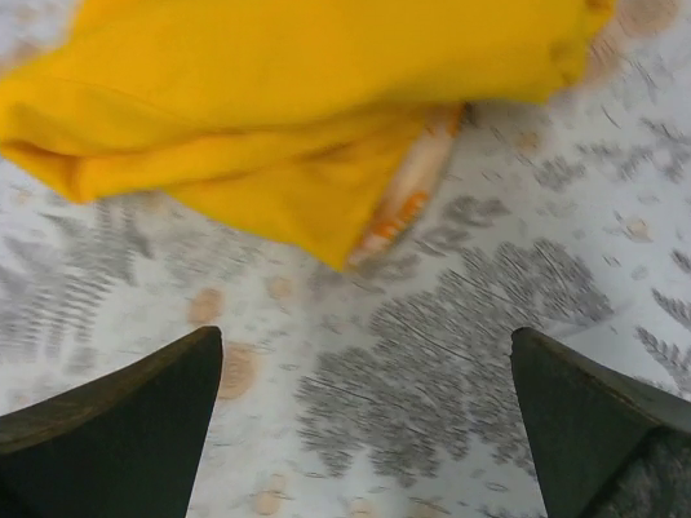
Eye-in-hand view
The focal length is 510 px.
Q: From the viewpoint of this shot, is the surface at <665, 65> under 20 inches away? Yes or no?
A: yes
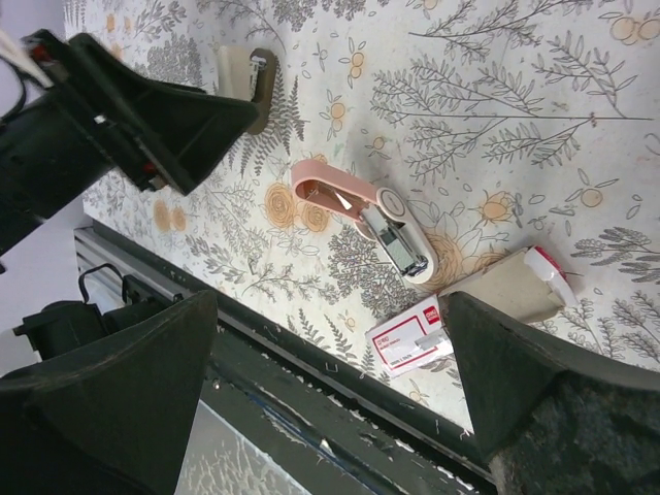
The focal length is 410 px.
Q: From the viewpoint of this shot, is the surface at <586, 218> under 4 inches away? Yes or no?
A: no
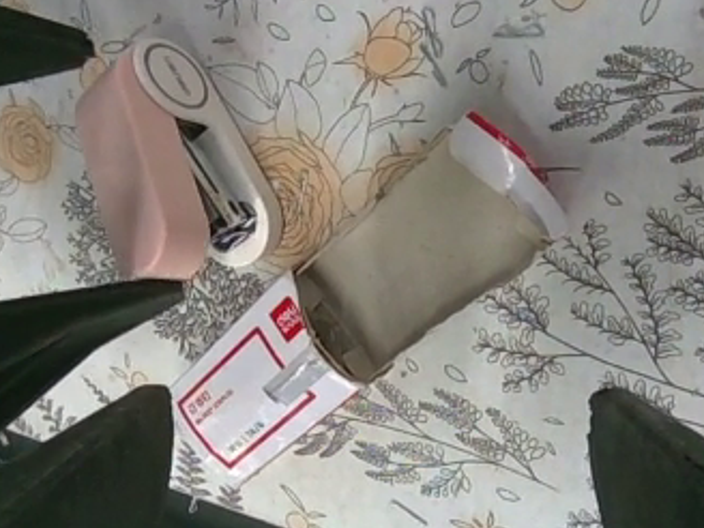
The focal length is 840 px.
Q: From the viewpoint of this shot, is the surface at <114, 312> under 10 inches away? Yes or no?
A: yes
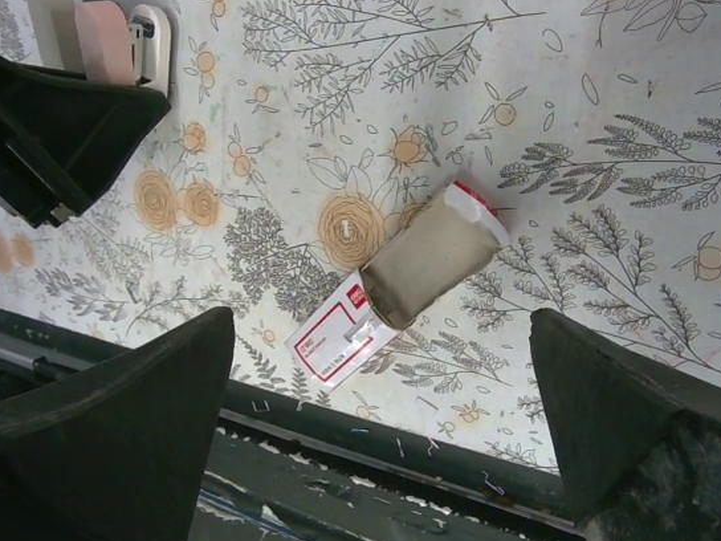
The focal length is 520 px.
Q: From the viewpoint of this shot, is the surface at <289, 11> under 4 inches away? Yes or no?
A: no
